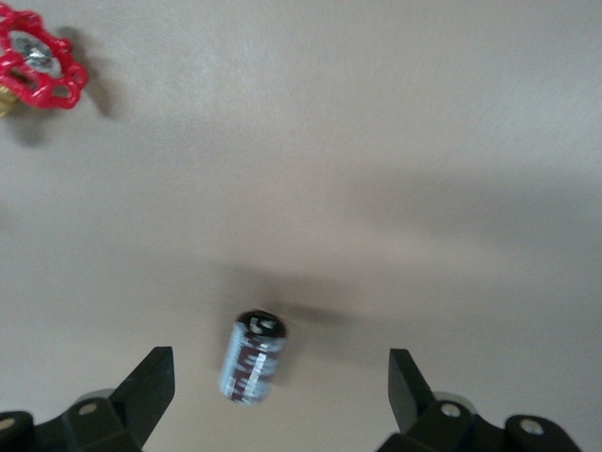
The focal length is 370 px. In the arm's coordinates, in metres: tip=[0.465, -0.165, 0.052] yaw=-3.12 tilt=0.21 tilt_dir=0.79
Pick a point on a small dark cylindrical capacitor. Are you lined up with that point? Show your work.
Small dark cylindrical capacitor: pixel (253, 359)
Spot straight below the gripper: (301, 309)
Gap right in the image ≈ -0.023 m
Gap up in the image ≈ -0.017 m
Image right, in the arm's axes = (cos(yaw), sin(yaw)) = (cos(-3.12), sin(-3.12)) = (-1.000, -0.022)
Image up, in the arm's axes = (-sin(yaw), cos(yaw)) = (0.022, -1.000)
Move = gap right × image right + gap up × image up = -0.023 × (-1.000, -0.022) + (-0.017) × (0.022, -1.000) = (0.023, 0.018) m
New position = tip + move = (0.465, -0.165) + (0.023, 0.018) = (0.488, -0.147) m
Length of the move = √(0.023² + 0.018²) = 0.029 m
Lined up (within 0.02 m)? 0.029 ≥ 0.02, so no
